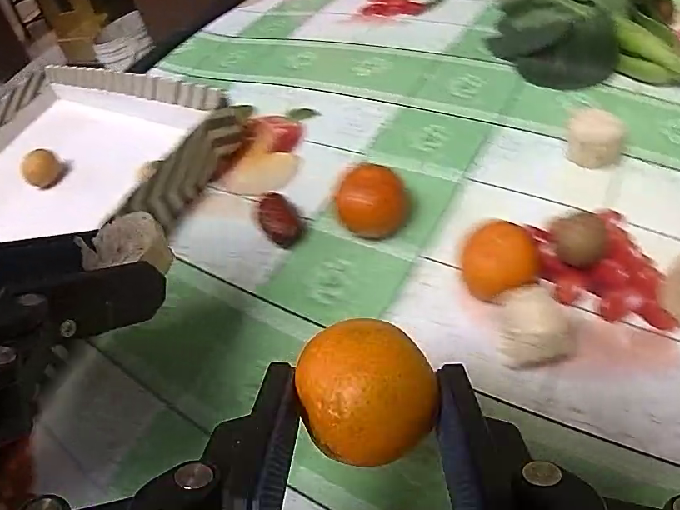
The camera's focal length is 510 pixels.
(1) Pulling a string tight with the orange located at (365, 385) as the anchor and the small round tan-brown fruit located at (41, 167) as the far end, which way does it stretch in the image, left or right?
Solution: Left.
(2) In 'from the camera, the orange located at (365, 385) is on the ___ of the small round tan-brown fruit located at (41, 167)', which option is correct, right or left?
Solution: Right.
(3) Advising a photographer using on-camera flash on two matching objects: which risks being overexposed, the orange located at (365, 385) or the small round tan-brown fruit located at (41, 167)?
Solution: The orange.
